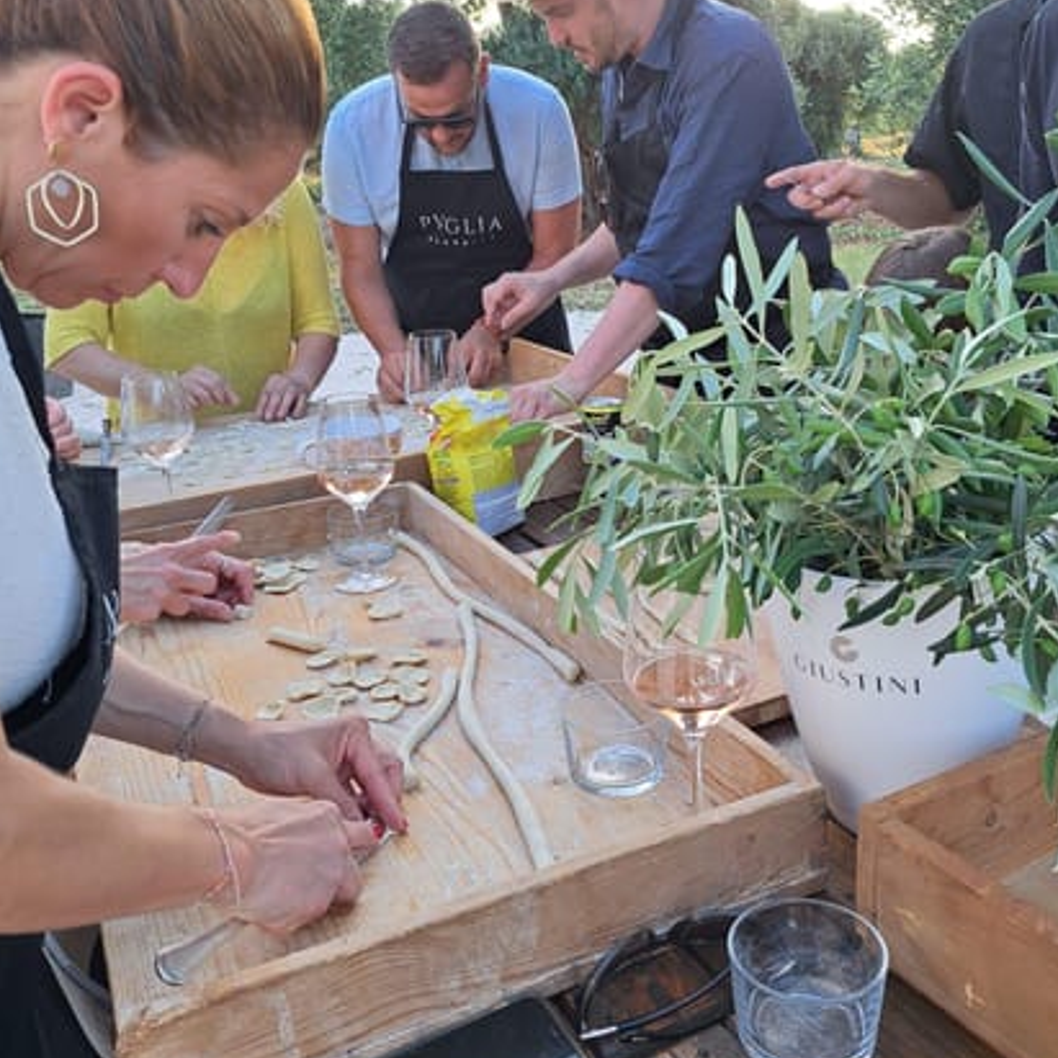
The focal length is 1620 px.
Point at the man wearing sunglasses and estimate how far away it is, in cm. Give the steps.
Position in the image: (446, 191)
Endpoints: (400, 397), (451, 6)
Size in the image = sqrt((451 - 400)**2 + (397 - 6)**2) = 394 px
Physical size ~ 74.3 cm
Depth = focal length * physical size / size in the image = 1620 * 74.3 / 394 = 305.5 cm
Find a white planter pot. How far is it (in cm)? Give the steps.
Position in the image: (884, 696)
Endpoints: (760, 613), (1000, 747)
Size in the image = sqrt((1000 - 760)**2 + (747 - 613)**2) = 275 px
Physical size ~ 18.8 cm
Depth = focal length * physical size / size in the image = 1620 * 18.8 / 275 = 110.7 cm
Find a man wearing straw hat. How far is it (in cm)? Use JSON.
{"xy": [649, 119], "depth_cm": 263.2}
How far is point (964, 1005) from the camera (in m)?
1.000
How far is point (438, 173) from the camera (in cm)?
301.1
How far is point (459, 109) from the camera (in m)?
2.853
